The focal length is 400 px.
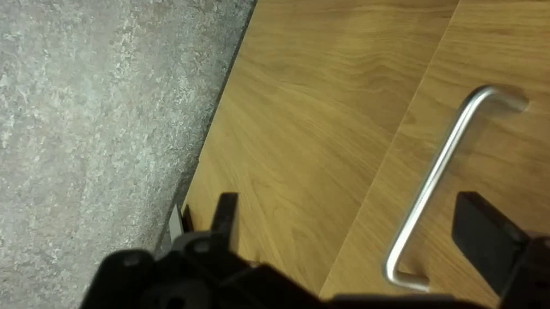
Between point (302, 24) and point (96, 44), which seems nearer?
point (302, 24)

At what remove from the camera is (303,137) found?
18.07 inches

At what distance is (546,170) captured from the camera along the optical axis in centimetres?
17.9

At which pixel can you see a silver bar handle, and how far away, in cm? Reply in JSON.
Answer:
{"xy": [429, 189], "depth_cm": 20.0}

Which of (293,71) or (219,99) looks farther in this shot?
(219,99)

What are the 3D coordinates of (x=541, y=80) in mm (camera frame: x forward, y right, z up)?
(192, 126, 35)

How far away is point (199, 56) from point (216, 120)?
0.161m

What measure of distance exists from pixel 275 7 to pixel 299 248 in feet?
1.453

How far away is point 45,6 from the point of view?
0.770m

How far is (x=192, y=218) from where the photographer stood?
78.1 cm

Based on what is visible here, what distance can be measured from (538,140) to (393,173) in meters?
0.094

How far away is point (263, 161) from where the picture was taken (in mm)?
546

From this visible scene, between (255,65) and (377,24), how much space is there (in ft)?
1.109

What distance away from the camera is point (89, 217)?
36.21 inches

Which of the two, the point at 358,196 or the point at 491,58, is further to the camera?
the point at 358,196

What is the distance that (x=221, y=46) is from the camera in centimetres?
88.9

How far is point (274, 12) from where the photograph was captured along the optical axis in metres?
0.678

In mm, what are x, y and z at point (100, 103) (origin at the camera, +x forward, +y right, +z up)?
(851, -373, 110)
